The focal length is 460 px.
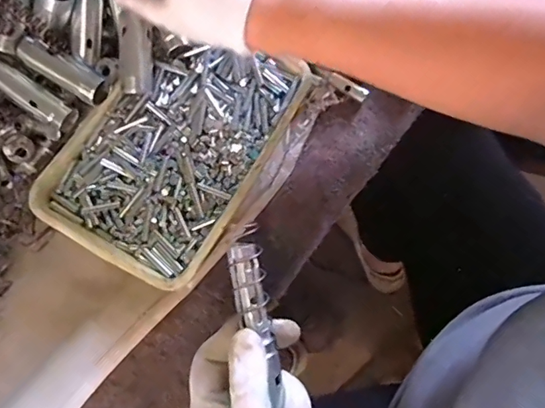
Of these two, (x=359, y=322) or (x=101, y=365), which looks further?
(x=359, y=322)

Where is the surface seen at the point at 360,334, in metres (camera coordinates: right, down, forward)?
(0.177, 0.262, 0.939)

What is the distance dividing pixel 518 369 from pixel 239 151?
0.232m

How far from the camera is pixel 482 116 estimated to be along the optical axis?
32.2 cm

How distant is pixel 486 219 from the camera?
0.623m

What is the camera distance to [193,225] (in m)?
0.342

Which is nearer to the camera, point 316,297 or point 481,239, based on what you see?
point 481,239

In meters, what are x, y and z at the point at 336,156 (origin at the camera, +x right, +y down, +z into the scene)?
(0.052, -0.039, 0.379)

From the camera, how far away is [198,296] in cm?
34.9

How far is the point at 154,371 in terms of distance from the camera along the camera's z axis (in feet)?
1.103

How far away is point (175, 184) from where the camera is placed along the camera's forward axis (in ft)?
1.146

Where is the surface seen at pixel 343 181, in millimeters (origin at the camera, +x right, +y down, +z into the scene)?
(58, -19, 381)

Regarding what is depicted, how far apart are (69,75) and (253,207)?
0.553 feet

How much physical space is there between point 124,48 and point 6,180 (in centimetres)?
14.1

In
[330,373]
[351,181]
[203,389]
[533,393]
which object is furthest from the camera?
[330,373]

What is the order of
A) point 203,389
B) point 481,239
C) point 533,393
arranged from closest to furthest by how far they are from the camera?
point 533,393
point 203,389
point 481,239

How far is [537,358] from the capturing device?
266mm

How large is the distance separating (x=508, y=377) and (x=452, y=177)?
1.279 feet

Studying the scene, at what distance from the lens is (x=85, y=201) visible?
1.125ft

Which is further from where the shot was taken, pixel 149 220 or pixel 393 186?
pixel 393 186

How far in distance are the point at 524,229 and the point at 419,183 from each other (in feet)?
0.468

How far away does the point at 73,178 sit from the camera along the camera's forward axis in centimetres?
35.0

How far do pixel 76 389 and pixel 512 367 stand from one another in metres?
0.287
